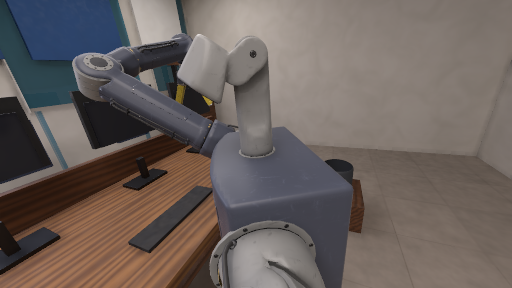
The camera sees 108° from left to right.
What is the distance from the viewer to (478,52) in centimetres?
258.0

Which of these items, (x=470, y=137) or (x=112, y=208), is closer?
(x=112, y=208)

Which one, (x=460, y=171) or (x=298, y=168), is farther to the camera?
(x=460, y=171)

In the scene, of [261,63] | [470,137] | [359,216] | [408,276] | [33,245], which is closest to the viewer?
[261,63]

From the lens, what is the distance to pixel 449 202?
2.076m

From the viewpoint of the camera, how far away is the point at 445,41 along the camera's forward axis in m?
2.667

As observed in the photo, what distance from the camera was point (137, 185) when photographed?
1.422m

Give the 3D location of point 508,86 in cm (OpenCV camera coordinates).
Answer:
(339.8, -77.4, 250.3)

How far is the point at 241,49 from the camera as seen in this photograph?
258 millimetres

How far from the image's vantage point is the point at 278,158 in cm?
31.3

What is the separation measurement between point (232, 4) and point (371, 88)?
119.59 inches

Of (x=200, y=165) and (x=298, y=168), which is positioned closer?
(x=298, y=168)

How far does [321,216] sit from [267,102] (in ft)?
0.611

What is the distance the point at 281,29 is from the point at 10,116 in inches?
142.66

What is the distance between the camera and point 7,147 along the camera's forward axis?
861 mm

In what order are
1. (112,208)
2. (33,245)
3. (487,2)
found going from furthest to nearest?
(487,2), (112,208), (33,245)

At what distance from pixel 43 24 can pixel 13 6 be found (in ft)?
0.721

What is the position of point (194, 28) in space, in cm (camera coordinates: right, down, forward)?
(-135.3, -254.1, 409.1)

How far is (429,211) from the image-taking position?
1976mm

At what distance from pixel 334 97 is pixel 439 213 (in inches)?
89.20

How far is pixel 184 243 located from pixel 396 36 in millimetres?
3821

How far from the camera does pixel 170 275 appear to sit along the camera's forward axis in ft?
2.516

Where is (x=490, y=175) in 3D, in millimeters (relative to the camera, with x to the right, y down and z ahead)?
(3126, 420, 2479)
